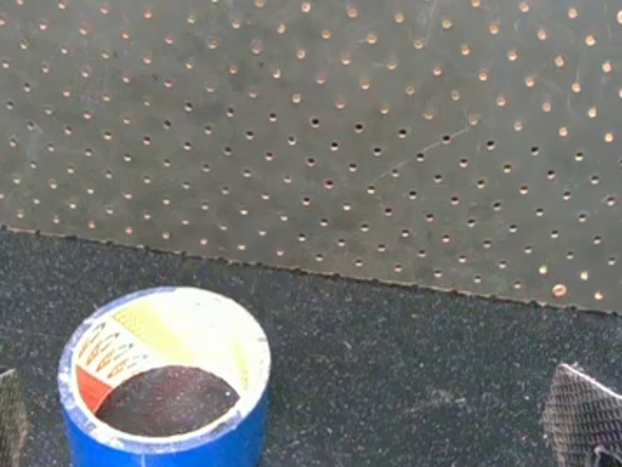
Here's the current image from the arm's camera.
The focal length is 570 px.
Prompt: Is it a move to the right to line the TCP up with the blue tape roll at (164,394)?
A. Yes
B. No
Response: B.

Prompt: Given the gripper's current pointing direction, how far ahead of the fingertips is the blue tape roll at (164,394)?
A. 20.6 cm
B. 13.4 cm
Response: B.

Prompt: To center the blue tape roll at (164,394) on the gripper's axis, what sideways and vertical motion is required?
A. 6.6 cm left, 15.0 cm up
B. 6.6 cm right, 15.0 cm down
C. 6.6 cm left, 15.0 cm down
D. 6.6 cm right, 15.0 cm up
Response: C.

